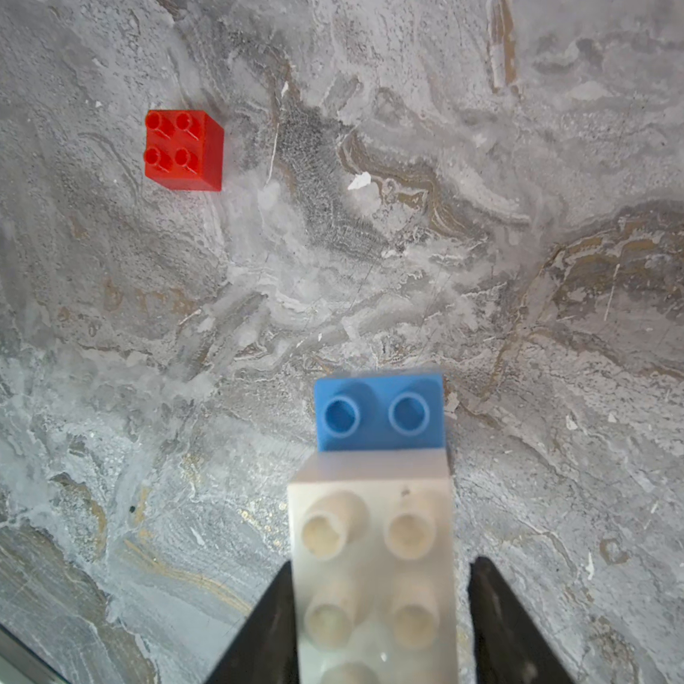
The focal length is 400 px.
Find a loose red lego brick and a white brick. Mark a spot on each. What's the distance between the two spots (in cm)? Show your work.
Loose red lego brick: pixel (183, 150), depth ≈ 20.1 cm
White brick: pixel (377, 580), depth ≈ 7.6 cm
Difference across the image ≈ 16.9 cm
Depth difference = 20.1 - 7.6 = 12.5 cm
Distance = √(difference across the image² + depth difference²) = √(16.9² + 12.5²) = 21.0 cm
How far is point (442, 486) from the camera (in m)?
0.08
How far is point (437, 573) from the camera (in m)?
0.08
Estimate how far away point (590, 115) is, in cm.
19.7
